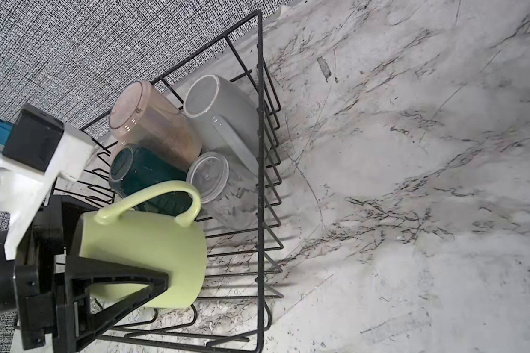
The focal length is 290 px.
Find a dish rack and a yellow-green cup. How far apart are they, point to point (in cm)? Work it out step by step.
Dish rack: pixel (261, 277), depth ≈ 21.8 cm
Yellow-green cup: pixel (180, 248), depth ≈ 24.7 cm
Gap across the image ≈ 6.8 cm
Depth gap = 24.7 - 21.8 = 2.9 cm
Straight-line distance = sqrt(gap across the image^2 + depth gap^2) = sqrt(6.8^2 + 2.9^2) = 7.4 cm
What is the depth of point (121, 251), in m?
0.220
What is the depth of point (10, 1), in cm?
50.8
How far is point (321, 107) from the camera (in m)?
0.373
